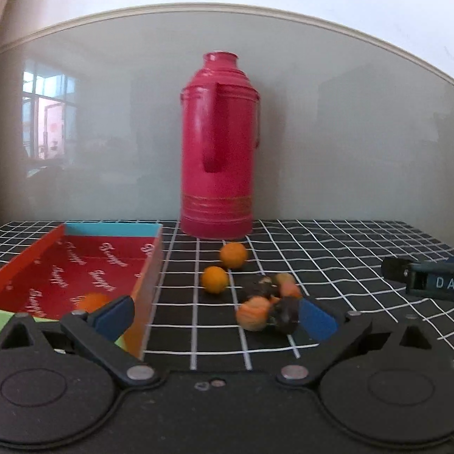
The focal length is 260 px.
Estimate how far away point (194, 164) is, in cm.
45.5
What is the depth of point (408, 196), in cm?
64.5
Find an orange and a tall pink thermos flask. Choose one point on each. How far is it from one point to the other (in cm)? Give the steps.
Orange: at (233, 255), depth: about 36.3 cm
Tall pink thermos flask: at (220, 100), depth: about 39.7 cm
Difference across the image: about 25.4 cm
Depth difference = 39.7 - 36.3 = 3.4 cm
Total distance = sqrt(difference across the image^2 + depth difference^2) = sqrt(25.4^2 + 3.4^2) = 25.6 cm
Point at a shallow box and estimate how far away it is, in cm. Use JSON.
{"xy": [116, 260], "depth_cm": 37.7}
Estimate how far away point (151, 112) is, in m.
0.54
